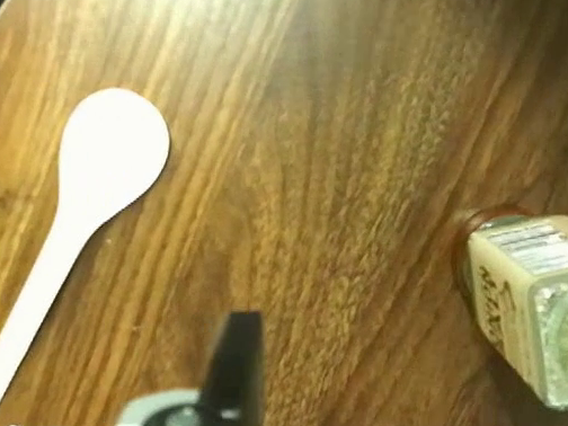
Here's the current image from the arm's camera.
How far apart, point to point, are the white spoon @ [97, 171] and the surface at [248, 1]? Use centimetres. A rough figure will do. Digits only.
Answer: 9
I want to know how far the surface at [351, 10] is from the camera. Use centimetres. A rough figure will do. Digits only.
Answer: 32
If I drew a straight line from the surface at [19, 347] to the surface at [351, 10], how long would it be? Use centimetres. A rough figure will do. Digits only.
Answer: 19
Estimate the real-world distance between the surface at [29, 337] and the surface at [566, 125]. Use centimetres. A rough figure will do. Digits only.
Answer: 23
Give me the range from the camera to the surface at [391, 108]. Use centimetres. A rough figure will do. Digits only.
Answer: 33
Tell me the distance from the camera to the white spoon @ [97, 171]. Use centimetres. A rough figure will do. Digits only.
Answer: 32
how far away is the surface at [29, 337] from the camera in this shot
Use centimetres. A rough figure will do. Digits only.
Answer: 33
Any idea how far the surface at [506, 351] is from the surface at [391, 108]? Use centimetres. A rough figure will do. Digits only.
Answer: 11
